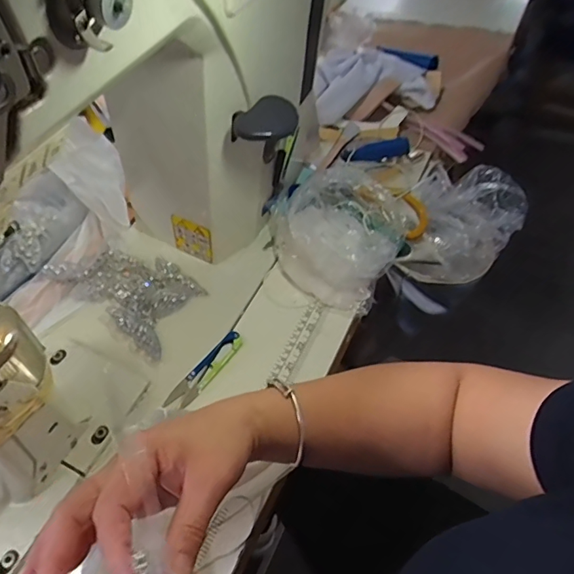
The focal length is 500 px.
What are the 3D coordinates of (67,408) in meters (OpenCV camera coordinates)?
(-0.201, 0.111, 0.456)

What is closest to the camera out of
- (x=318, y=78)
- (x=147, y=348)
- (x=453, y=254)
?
(x=147, y=348)

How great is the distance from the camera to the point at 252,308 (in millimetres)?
545

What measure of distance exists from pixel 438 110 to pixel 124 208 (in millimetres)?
517

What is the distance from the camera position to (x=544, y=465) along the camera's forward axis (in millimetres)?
297

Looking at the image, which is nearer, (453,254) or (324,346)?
(324,346)

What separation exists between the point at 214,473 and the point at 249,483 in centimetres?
14.8

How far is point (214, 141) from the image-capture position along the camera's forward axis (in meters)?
0.439

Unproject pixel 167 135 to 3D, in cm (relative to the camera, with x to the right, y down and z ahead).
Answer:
(-10.8, -13.6, 44.8)

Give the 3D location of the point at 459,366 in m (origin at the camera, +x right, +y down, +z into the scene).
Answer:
(0.141, 0.065, 0.405)

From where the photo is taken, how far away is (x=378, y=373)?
0.390 m

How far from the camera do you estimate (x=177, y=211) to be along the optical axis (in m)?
0.531

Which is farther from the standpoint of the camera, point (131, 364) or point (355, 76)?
point (355, 76)

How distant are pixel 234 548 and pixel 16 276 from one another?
364mm

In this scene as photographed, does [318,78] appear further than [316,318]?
Yes

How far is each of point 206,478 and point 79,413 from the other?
0.227m

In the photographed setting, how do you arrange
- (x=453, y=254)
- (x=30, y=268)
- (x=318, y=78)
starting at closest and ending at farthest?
(x=30, y=268) < (x=453, y=254) < (x=318, y=78)

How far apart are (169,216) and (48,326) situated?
0.169m

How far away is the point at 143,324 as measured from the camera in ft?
1.704

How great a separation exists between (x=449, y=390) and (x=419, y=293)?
261 millimetres

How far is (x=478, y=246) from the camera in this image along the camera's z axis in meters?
0.632

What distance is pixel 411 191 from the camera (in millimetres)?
639

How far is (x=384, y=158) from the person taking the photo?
2.218 ft
